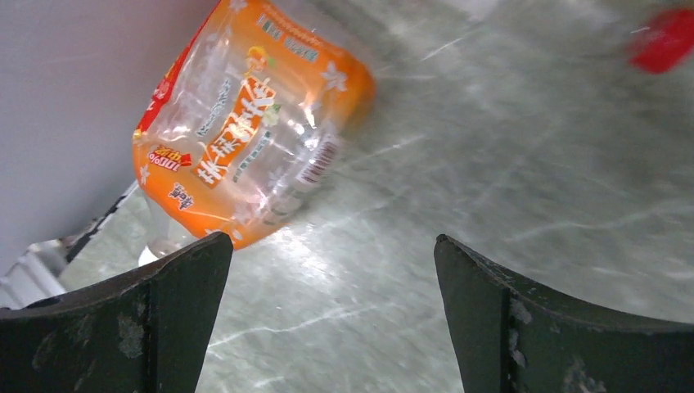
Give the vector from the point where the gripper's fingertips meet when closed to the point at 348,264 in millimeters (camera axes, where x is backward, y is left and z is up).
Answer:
(-117, -8, -32)

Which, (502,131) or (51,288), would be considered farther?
(51,288)

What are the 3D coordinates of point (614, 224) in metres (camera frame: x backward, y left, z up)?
(-0.233, -0.179, -0.017)

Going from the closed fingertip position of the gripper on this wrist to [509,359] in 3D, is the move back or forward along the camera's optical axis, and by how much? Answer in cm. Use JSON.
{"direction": "back", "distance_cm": 6.8}

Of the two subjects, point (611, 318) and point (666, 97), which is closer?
point (611, 318)

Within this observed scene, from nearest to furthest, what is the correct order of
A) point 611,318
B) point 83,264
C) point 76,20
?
point 611,318
point 76,20
point 83,264

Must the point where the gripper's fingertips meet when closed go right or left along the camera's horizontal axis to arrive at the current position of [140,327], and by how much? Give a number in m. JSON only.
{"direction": "left", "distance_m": 0.044}

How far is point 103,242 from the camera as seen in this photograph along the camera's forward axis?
0.302 meters

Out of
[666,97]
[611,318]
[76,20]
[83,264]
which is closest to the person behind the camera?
[611,318]

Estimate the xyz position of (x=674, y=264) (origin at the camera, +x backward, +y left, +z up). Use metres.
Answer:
(-0.229, -0.216, -0.043)

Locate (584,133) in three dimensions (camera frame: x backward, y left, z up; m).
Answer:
(-0.231, -0.158, 0.043)

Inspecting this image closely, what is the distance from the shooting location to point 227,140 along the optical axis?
20.7cm

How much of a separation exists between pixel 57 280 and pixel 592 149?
44.1 centimetres

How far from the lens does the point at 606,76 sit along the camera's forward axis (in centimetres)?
22.6

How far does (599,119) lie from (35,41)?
326mm

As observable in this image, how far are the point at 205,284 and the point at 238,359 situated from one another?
7.87 inches

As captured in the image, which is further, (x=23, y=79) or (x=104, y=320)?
(x=23, y=79)

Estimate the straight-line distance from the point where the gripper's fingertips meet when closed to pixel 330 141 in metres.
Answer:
0.071

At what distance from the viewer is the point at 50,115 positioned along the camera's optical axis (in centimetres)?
21.3

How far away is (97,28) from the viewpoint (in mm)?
189

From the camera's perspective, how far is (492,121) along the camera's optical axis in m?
0.241

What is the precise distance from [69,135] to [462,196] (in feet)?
0.893

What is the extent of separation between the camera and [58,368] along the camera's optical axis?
6.2cm

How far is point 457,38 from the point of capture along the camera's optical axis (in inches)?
9.43

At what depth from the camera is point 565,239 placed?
0.785 ft

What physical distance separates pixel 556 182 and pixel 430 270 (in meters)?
0.104

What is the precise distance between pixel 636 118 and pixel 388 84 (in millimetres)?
162
